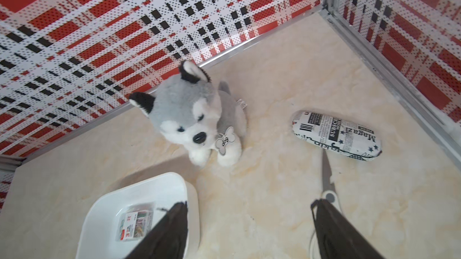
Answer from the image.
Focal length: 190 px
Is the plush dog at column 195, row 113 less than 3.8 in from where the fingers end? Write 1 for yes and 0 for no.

0

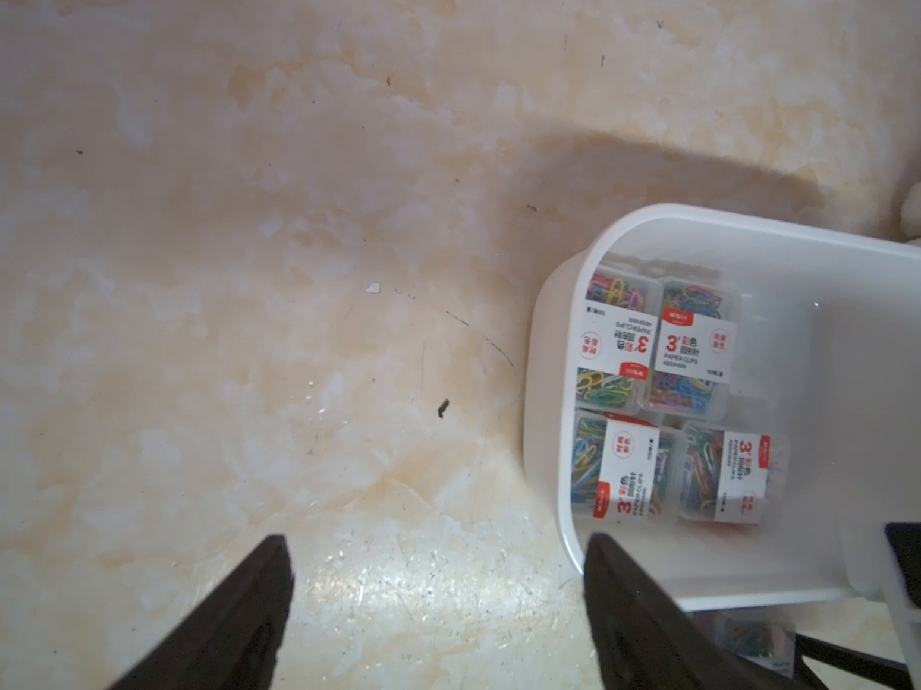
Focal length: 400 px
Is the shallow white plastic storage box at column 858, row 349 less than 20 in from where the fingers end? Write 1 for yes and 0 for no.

1

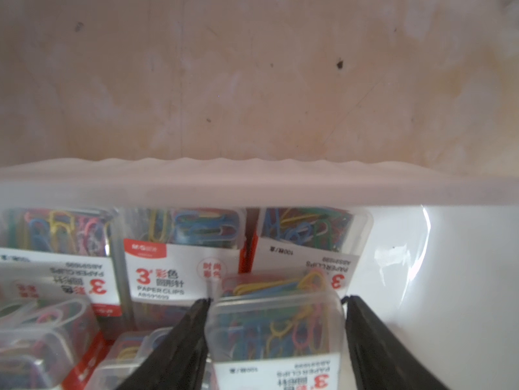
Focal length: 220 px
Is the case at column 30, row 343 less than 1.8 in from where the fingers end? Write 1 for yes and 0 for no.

0

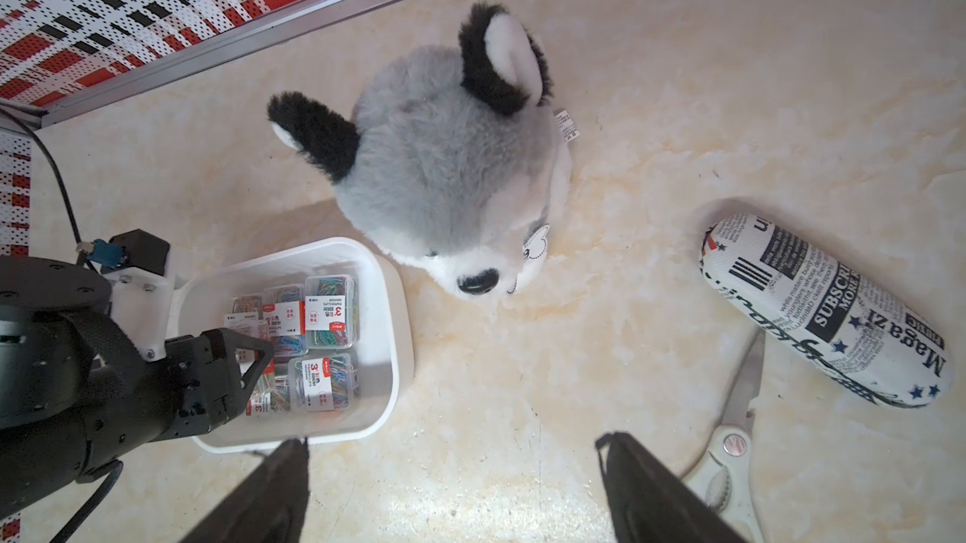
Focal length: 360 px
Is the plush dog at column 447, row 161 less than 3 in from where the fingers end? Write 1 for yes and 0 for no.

0

